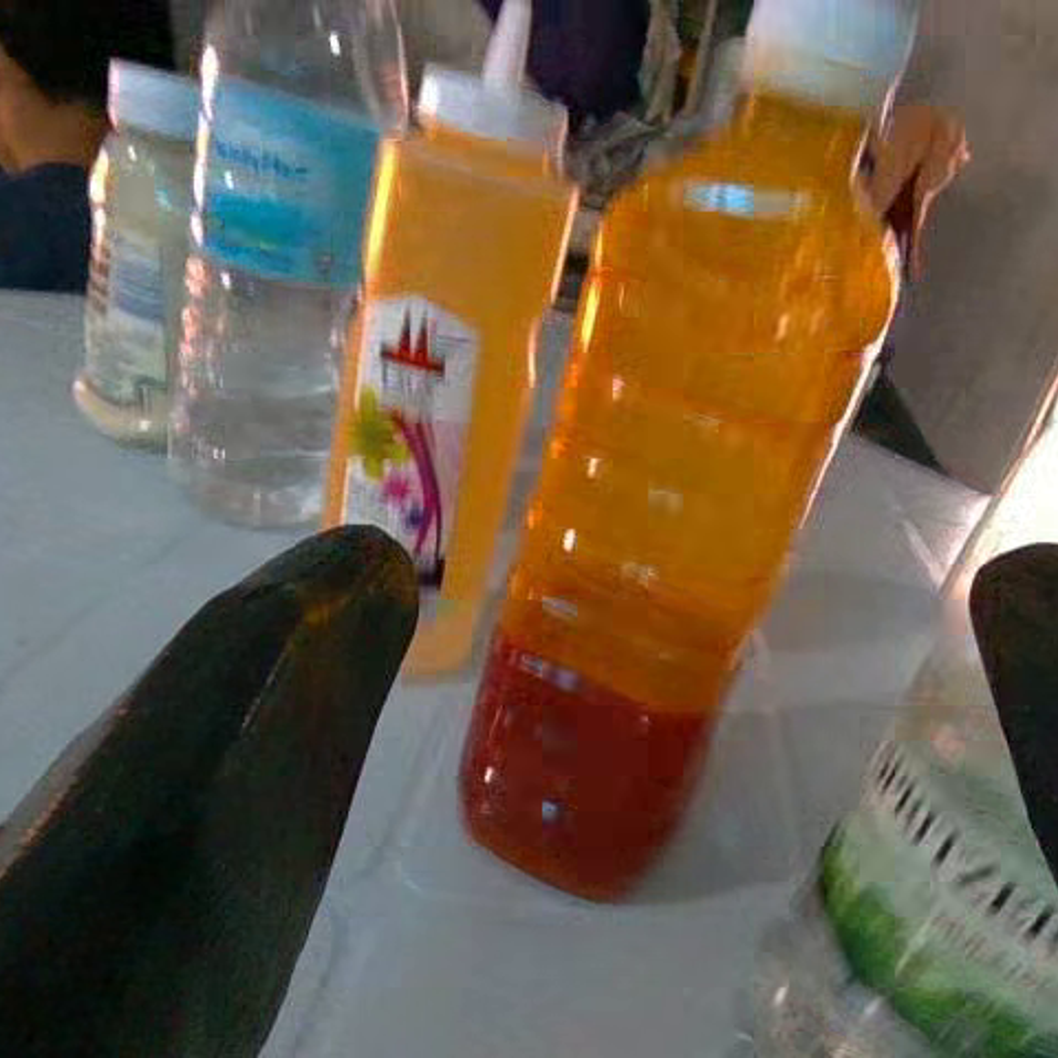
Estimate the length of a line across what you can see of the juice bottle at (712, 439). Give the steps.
Physical size ≈ 5.5 cm
Edges: (565, 382), (819, 481)
Apparent size = √((819 - 565)² + (481 - 382)²) = 273 px
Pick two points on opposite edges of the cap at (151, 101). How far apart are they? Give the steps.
Physical size ≈ 2.2 cm
Edges: (145, 131), (159, 71)
Apparent size = √((159 - 145)² + (131 - 71)²) = 62 px
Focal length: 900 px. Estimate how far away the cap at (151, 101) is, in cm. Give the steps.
Depth = focal length · physical size / apparent size = 900 · 2.2 / 62 = 31.9 cm
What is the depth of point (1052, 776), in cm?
8.4
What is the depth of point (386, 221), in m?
0.219
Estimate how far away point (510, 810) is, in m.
0.212
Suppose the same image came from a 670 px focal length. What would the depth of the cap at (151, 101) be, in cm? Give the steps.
Depth = focal length · physical size / apparent size = 670 · 2.2 / 62 = 23.8 cm
